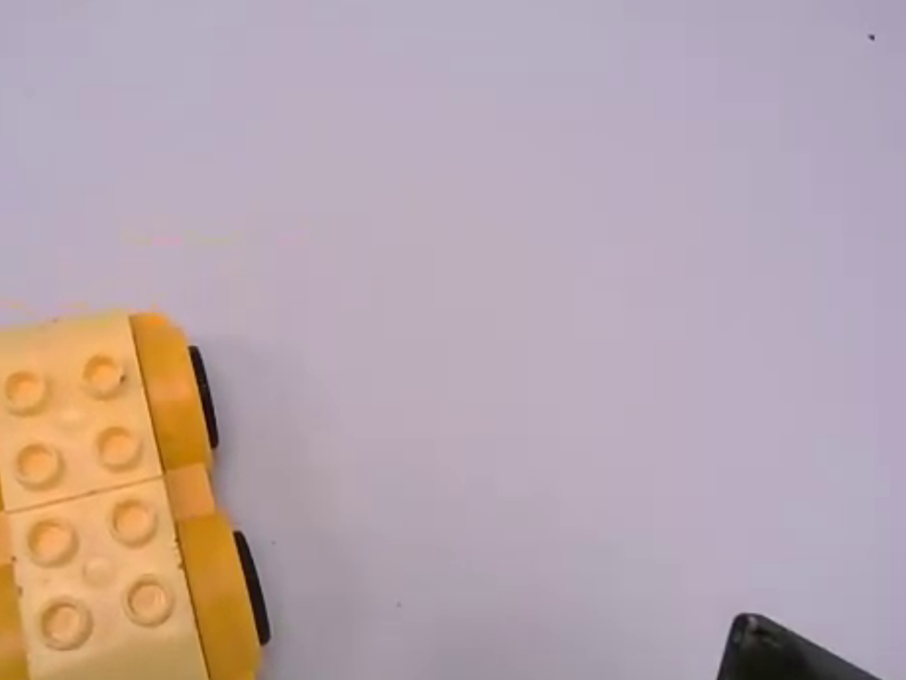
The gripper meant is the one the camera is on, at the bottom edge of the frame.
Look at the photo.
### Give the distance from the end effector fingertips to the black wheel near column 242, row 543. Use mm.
80 mm.

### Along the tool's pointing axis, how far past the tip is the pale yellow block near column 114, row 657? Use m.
0.038 m.

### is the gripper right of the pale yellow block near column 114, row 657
Yes.

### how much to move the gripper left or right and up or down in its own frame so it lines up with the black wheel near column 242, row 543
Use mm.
Left 23 mm and down 35 mm.

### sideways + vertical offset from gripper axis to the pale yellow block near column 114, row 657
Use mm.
Left 44 mm and down 38 mm.

